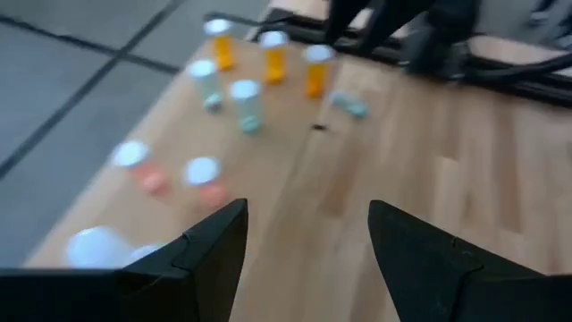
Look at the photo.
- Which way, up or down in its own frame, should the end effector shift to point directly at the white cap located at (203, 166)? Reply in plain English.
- For pointing at the white cap located at (203, 166), the required vertical shift in the end effector's frame is down.
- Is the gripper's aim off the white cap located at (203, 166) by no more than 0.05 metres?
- no
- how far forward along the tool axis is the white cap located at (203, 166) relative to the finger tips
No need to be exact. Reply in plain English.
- The approach-axis offset between the TCP and the white cap located at (203, 166) is 13 centimetres.
